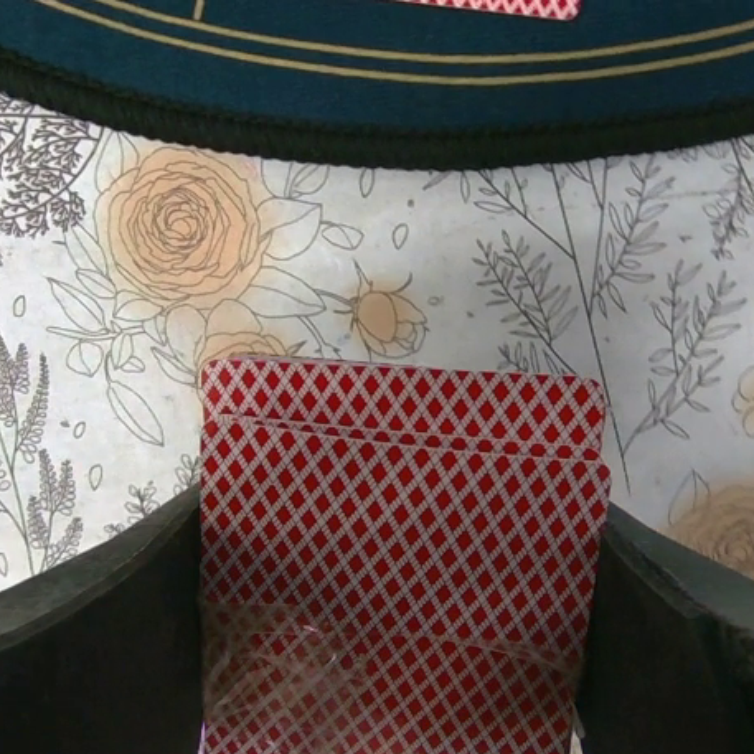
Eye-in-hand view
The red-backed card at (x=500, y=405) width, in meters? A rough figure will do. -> Approximately 0.01 m.
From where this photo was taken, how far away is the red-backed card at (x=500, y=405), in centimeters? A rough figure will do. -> Estimated at 11 cm.
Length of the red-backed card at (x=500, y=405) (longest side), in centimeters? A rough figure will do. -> I'd put the red-backed card at (x=500, y=405) at 6 cm.
